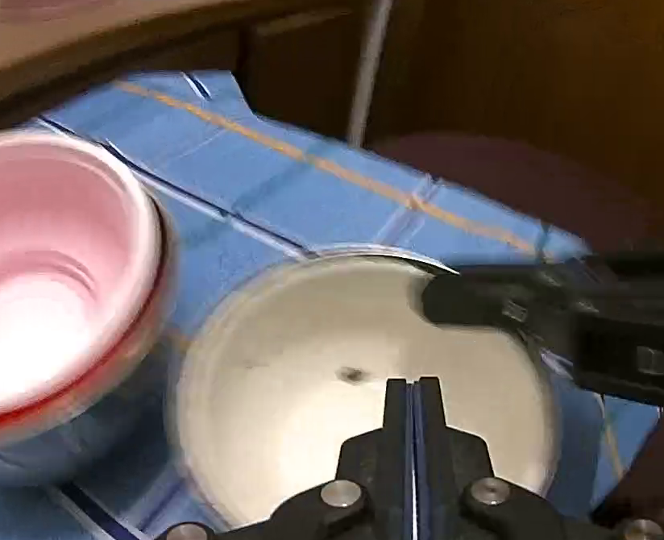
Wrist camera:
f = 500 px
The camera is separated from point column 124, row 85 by 38.5 centimetres.
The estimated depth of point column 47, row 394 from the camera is 10.7 centimetres.
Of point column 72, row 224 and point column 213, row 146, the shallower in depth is point column 72, row 224.
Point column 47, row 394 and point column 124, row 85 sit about 35.4 centimetres from each other.
